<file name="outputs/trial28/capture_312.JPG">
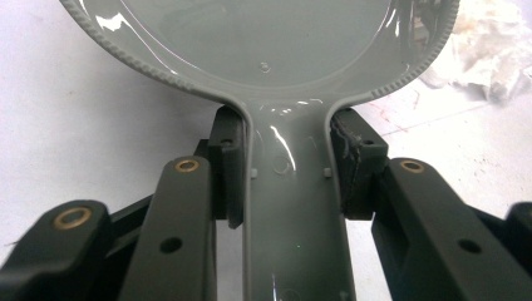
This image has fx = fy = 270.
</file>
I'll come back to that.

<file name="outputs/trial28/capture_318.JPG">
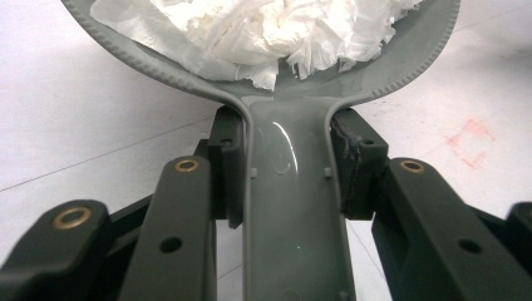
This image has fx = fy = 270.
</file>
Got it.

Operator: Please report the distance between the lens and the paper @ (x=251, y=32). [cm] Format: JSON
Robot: {"answer_cm": 10.6}
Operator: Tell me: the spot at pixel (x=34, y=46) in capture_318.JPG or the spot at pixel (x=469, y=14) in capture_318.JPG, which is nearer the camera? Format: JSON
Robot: {"answer": "spot at pixel (x=34, y=46) in capture_318.JPG"}
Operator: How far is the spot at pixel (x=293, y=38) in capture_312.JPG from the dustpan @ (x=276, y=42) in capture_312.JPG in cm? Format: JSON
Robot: {"answer_cm": 0.8}
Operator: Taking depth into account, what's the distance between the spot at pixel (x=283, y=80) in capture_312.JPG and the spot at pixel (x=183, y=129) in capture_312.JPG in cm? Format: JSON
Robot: {"answer_cm": 6.5}
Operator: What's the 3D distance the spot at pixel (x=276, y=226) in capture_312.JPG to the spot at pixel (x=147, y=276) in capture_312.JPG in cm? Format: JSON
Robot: {"answer_cm": 4.5}
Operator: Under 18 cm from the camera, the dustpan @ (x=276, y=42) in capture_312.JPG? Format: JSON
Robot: {"answer": true}
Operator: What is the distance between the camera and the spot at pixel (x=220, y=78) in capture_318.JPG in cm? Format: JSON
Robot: {"answer_cm": 11.1}
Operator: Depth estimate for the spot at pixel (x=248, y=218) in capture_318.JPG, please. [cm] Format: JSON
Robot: {"answer_cm": 7.9}
